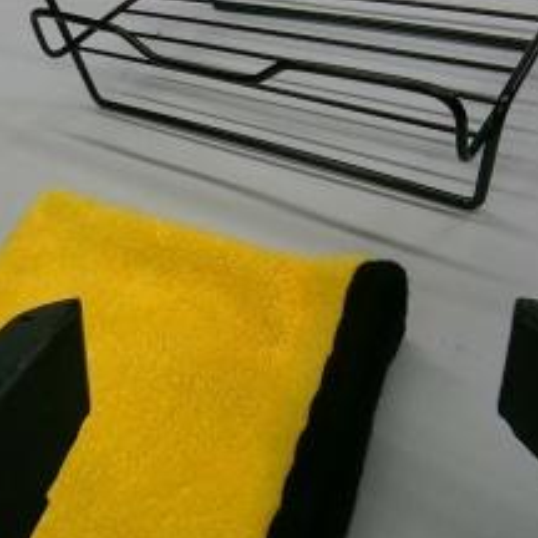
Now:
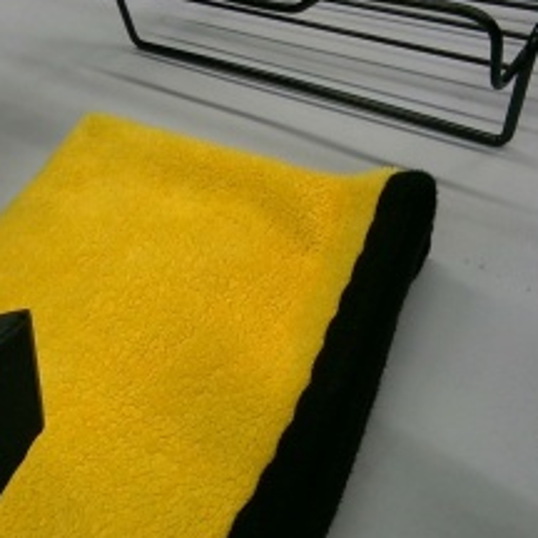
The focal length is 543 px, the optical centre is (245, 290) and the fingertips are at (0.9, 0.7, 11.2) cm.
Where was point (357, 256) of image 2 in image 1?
[327, 355]
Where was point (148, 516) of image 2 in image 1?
out of view
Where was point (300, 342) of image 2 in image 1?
[270, 454]
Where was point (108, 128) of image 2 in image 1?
[66, 207]
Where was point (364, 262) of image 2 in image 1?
[335, 365]
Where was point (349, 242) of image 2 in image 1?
[320, 336]
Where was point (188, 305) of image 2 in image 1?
[152, 410]
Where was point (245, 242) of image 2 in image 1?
[211, 334]
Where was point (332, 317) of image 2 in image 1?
[302, 429]
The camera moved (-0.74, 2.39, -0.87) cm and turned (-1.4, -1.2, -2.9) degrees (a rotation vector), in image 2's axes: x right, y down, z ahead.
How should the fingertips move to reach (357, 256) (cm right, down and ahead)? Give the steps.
In image 1: (327, 355)
Lens distortion: small
Corrected for the turn = (327, 355) rotated by (1.4, 1.2, 2.9) degrees = (335, 346)
Shift in y = 346 - 256 = 90 px
Pixels from centre = 346 - 290 = 56 px
Depth = (focal length * move down - pixels from centre * move ahead) / shift = (543 * 2.39 - 56 * (-0.87)) / 90 = (1297.77 - (-48.72)) / 90 = 1346.49 / 90 = 15.0 cm
Right of the camera = (x - centre x) * depth / focal length = (357 - 245) * 15.0 / 543 = 3.1 cm
Down from the camera = (y - centre y) * depth / focal length = (256 - 290) * 15.0 / 543 = -0.9 cm
From the fingertips = (right, down, depth) - fingertips = (3.1, -0.9, 15.0) - (0.9, 0.7, 11.2) = (2.2, -1.6, 3.8) cm
Between the fingers? no
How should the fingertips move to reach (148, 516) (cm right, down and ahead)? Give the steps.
In image 1: out of view, so can't triangulate
Estimated depth ≈ 12.7 cm
Right of the camera = (x - centre x) * depth / focal length = (148 - 245) * 12.7 / 543 = -2.3 cm
Down from the camera = (y - centre y) * depth / focal length = (516 - 290) * 12.7 / 543 = 5.3 cm
From the fingertips = (right, down, depth) - fingertips = (-2.3, 5.3, 12.7) - (0.9, 0.7, 11.2) = (-3.2, 4.6, 1.5) cm
Between the fingers? no
